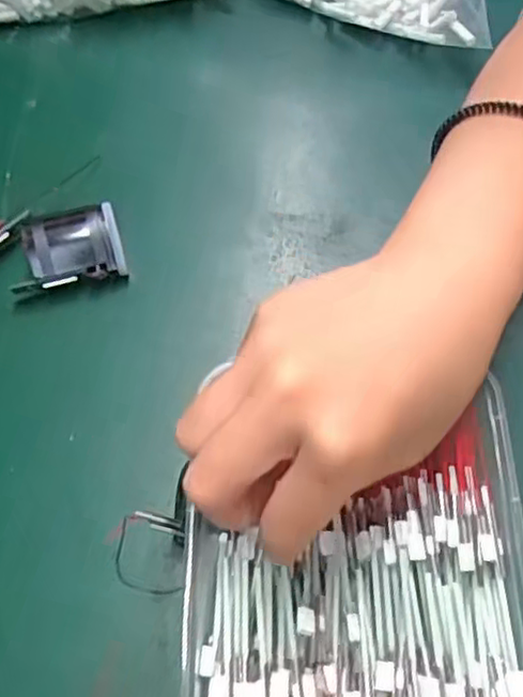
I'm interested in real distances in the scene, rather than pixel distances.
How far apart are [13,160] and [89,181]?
4.2cm

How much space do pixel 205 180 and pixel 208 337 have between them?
9.0 centimetres

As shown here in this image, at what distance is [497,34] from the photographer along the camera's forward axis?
1.140 ft

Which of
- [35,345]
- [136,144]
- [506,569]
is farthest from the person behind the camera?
[136,144]

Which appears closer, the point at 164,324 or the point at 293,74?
the point at 164,324

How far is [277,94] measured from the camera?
381 millimetres

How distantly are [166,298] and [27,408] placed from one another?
0.077m

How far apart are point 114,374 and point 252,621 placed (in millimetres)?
129

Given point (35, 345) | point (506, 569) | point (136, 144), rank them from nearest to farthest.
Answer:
point (506, 569) → point (35, 345) → point (136, 144)

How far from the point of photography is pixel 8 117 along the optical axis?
1.219ft

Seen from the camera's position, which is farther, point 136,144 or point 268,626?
point 136,144

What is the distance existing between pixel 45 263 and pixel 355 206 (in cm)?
15.2

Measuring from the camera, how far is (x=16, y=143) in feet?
1.192

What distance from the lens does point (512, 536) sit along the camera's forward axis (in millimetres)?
233

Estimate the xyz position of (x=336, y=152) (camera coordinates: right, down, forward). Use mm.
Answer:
(41, -107, 360)

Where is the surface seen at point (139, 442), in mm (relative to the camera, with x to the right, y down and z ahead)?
(-51, 38, 308)

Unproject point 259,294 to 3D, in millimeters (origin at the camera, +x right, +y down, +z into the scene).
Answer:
(0, -27, 327)

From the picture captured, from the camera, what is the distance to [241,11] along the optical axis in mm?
404

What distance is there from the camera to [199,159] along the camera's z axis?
0.364 meters

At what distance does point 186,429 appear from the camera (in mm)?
222

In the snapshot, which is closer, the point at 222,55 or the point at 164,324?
the point at 164,324

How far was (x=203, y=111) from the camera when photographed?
1.231 ft

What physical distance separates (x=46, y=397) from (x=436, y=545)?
17.9 cm
